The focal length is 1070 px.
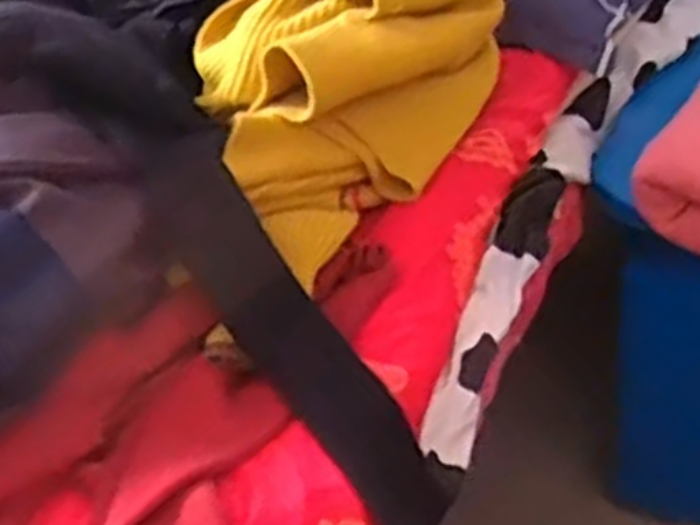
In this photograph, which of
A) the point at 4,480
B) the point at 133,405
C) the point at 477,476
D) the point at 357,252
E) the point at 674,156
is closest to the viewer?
the point at 4,480

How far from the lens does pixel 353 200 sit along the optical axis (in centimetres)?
85.5

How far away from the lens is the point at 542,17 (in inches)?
40.49

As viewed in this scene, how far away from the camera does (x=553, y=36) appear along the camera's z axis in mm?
1029

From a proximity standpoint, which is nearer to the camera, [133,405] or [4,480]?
[4,480]

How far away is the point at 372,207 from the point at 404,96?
0.323 ft

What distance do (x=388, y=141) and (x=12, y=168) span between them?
11.52 inches

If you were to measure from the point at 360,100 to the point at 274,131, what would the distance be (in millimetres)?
78

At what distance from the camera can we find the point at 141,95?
0.809 meters

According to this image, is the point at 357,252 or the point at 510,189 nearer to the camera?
the point at 357,252

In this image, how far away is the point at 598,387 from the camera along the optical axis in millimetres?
1172

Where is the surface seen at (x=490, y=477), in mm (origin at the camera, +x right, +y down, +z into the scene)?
(162, 247, 1233)

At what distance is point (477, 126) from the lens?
0.921 meters

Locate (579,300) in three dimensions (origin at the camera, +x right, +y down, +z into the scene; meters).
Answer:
(0.244, 0.040, 1.124)

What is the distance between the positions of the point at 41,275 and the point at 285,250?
19.1 cm

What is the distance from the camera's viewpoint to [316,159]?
2.745 feet

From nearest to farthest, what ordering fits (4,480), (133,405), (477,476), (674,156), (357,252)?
(4,480) < (133,405) < (357,252) < (674,156) < (477,476)

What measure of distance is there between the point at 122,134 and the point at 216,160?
70 mm

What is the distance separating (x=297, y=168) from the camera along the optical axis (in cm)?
83.2

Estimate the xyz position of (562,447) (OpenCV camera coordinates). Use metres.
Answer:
(0.243, 0.211, 1.217)

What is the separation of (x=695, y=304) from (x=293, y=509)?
0.569 m

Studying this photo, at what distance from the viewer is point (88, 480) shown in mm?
670

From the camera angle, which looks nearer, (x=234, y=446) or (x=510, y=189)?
(x=234, y=446)
